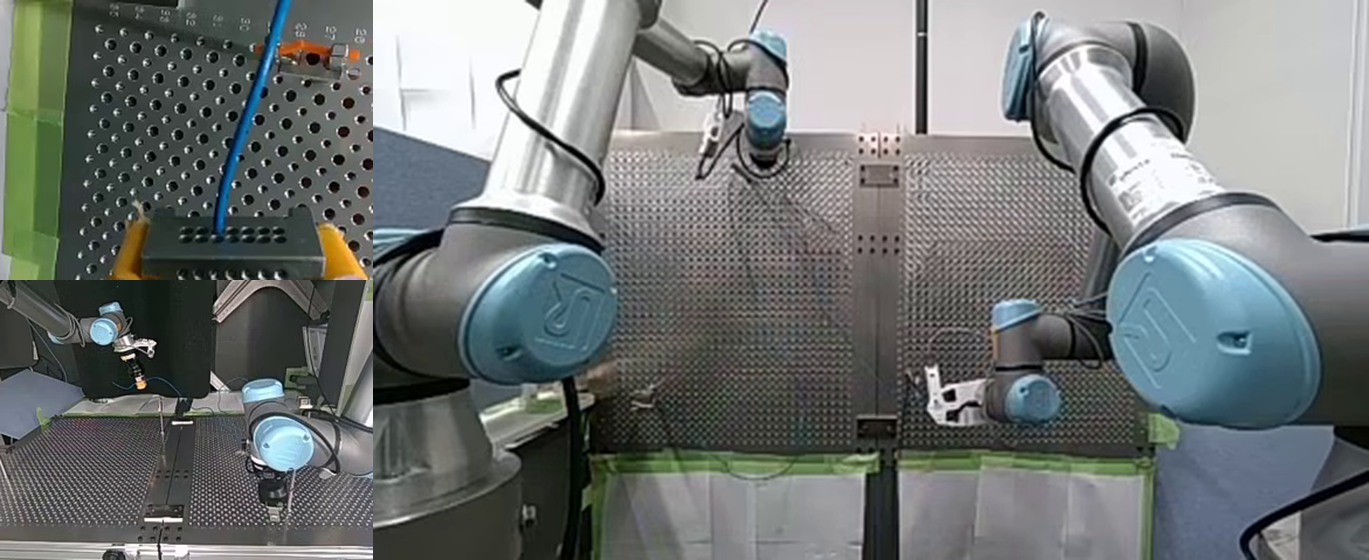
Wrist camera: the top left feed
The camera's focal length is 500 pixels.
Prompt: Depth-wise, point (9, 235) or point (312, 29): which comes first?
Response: Point (312, 29).

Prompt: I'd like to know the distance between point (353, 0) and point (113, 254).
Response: ~26.3 cm.

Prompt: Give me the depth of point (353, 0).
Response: ~33.5 cm.

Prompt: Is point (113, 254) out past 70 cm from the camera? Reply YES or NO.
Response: NO.

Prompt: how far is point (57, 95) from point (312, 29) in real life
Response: ~20.3 cm.

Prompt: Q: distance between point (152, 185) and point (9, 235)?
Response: ~13.9 cm.

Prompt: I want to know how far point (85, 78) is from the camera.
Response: ~40.0 cm.

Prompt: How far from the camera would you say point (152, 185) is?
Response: ~39.1 cm.

